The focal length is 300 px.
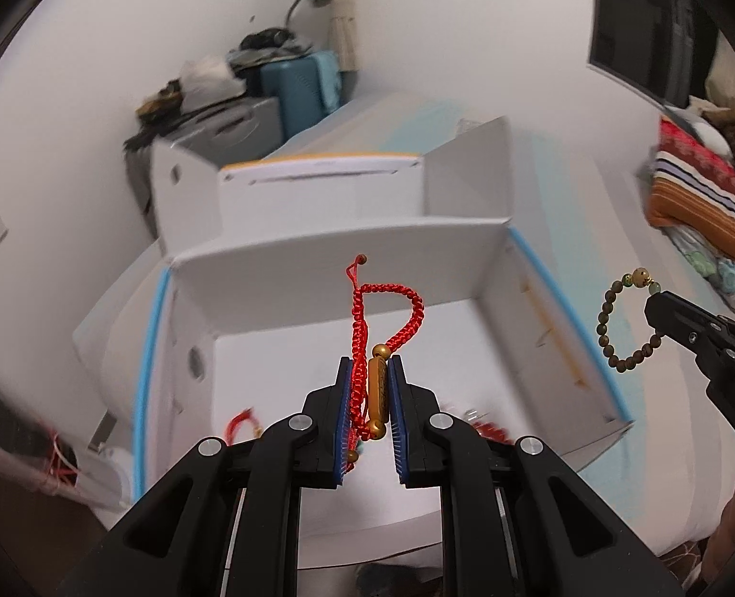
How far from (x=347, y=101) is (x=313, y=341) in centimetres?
119.7

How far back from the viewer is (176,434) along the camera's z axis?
171 millimetres

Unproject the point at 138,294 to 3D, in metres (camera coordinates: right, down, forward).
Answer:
(-0.340, -0.006, 0.340)

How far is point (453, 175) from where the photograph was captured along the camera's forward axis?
14.78 inches

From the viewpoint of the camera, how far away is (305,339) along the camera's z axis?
310 mm

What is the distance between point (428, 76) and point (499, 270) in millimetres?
1086

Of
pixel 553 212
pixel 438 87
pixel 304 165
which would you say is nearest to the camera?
pixel 304 165

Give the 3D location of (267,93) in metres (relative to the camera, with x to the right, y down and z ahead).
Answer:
(-0.322, -0.657, 0.737)

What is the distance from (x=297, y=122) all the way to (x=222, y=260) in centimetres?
83.5

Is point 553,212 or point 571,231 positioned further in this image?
point 553,212

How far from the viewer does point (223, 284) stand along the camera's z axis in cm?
24.9

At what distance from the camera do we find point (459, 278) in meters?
0.320

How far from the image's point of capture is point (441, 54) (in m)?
0.841

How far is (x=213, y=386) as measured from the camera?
0.873 feet

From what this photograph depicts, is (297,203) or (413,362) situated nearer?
(413,362)

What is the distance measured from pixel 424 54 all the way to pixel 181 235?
1184mm

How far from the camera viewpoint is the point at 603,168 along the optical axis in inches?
31.15

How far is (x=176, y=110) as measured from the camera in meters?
0.524

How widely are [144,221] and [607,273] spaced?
1.181m

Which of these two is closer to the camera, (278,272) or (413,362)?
(278,272)

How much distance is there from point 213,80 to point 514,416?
3.074 ft

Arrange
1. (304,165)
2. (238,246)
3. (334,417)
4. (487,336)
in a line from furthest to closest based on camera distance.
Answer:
(304,165), (487,336), (238,246), (334,417)

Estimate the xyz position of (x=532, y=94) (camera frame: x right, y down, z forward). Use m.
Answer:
(0.650, -0.809, 0.819)
